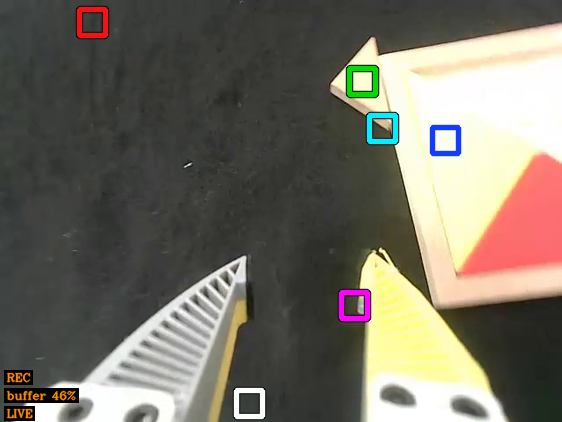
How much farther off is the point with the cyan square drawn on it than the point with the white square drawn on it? About 30 mm.
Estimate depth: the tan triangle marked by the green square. About 195 mm.
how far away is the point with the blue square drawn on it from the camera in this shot About 185 mm.
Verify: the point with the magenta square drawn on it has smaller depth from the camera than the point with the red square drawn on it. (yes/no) Yes.
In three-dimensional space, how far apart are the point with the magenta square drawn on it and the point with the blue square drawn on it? About 85 mm.
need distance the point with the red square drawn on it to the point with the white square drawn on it About 210 mm.
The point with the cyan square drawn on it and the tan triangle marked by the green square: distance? About 25 mm.
